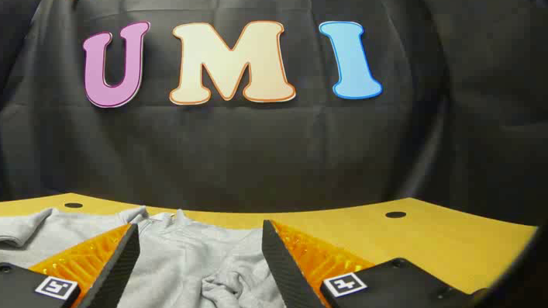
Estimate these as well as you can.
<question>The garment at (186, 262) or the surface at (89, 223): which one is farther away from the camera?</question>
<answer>The surface at (89, 223).</answer>
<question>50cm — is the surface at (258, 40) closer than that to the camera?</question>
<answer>No.</answer>
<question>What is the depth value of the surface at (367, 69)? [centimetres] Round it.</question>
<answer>Approximately 66cm.</answer>
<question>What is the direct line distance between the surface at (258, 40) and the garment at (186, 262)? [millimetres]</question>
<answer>Approximately 645mm.</answer>
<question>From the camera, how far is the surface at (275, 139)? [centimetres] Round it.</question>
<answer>Approximately 66cm.</answer>
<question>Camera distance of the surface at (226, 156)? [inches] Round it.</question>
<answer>Approximately 26in.</answer>
